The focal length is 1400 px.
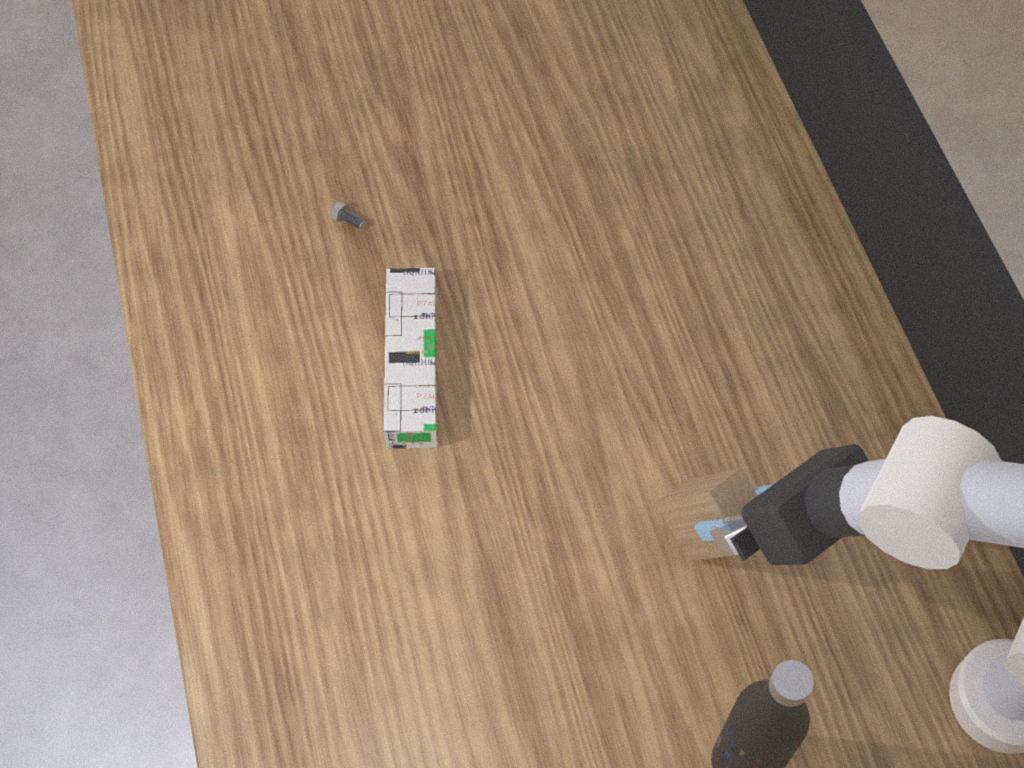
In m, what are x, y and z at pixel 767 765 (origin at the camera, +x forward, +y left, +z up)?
(1.117, -0.205, -0.305)

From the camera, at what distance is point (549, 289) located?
146.6 cm

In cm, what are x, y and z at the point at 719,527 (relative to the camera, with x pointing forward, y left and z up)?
(118.4, -17.6, -12.2)

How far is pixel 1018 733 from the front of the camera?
1201 mm

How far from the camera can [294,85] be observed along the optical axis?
1.602m

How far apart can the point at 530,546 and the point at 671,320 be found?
0.293 m

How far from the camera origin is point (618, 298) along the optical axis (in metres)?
1.461

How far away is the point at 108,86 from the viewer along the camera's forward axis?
5.249 ft

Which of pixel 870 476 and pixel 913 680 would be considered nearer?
pixel 870 476

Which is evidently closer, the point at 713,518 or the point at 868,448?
the point at 713,518

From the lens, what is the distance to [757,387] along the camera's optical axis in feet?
4.624

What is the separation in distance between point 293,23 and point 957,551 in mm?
1052

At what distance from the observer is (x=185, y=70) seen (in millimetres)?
1613

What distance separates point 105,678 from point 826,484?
1178mm

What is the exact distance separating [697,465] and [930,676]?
0.289 metres

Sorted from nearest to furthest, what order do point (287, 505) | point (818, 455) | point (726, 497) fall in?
point (818, 455) < point (726, 497) < point (287, 505)

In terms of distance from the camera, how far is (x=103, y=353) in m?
2.125

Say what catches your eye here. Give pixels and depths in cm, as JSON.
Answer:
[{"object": "box", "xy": [410, 359], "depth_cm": 138.0}, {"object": "block", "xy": [704, 507], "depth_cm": 123.5}]
